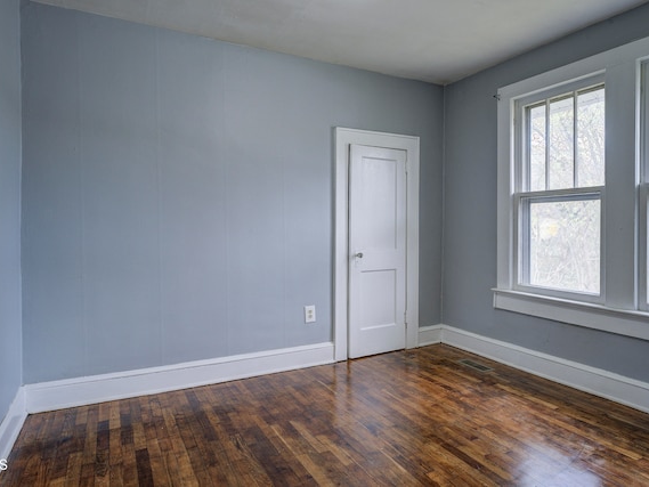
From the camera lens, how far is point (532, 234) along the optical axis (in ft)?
11.2

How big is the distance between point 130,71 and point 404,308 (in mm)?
3027

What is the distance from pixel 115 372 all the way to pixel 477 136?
357 cm

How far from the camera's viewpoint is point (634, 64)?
264 centimetres

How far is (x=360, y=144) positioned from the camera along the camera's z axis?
3635 millimetres

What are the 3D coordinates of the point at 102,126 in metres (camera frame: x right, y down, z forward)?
(-1.50, -0.79, 2.67)

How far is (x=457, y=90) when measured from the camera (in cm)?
399

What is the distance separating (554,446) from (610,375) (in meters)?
0.96

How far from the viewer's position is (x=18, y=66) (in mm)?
2417

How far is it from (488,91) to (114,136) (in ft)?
10.2

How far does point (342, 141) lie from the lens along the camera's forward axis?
3.54 metres

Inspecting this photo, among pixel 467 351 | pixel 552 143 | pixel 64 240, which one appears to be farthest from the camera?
pixel 467 351

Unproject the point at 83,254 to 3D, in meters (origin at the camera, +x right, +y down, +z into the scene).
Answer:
(-1.59, 0.08, 2.62)

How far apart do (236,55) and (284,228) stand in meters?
1.39

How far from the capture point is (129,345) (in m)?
2.77

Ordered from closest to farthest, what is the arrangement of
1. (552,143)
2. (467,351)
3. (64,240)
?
(64,240) → (552,143) → (467,351)

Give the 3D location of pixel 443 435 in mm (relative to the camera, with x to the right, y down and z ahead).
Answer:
(662, 1072, 2281)

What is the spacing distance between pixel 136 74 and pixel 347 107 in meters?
1.72

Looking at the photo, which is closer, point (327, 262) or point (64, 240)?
point (64, 240)

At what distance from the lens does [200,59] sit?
2968 mm

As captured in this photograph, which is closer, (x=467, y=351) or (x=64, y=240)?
(x=64, y=240)

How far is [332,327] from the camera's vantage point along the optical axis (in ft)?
11.6

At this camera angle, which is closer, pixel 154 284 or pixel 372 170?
pixel 154 284
